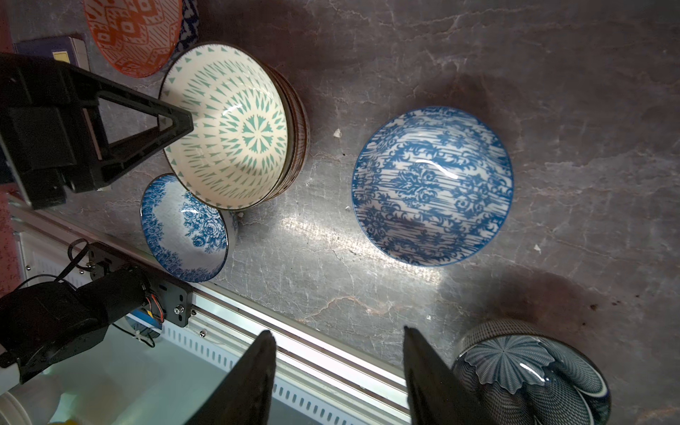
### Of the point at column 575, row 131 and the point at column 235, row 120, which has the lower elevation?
It's the point at column 575, row 131.

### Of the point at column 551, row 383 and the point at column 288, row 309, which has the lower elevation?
It's the point at column 288, row 309.

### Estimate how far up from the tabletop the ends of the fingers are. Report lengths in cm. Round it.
The drop is 18 cm.

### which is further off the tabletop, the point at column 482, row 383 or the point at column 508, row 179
It's the point at column 508, row 179.

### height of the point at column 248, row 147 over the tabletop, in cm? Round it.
Its height is 4 cm.

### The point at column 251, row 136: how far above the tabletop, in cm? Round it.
Its height is 4 cm.

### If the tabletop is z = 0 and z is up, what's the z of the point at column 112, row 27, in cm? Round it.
It's 4 cm up.

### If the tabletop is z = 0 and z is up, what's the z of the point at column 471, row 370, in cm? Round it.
It's 2 cm up.

